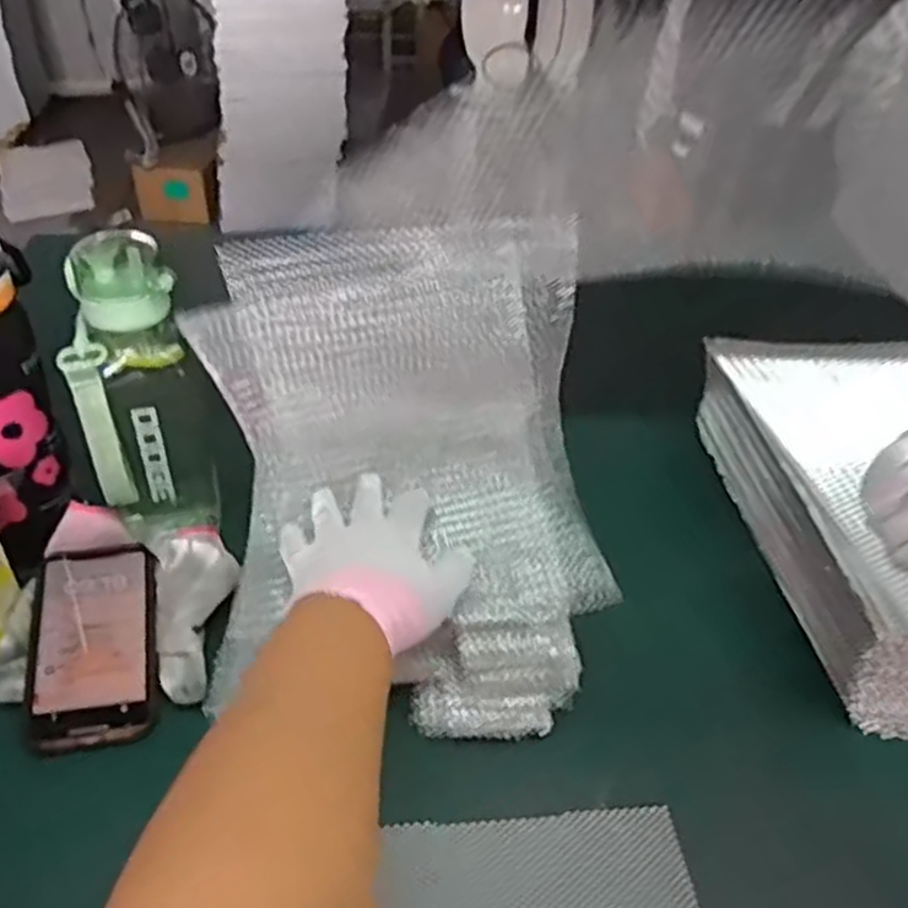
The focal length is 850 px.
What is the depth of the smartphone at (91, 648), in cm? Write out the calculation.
Edge pixels: (91, 550), (91, 748)
Real size across the line of sight ≈ 13.9 cm
Apparent size = 748 - 550 = 198 px
Depth = focal length · real size / apparent size = 850 · 13.9 / 198 = 59.7 cm
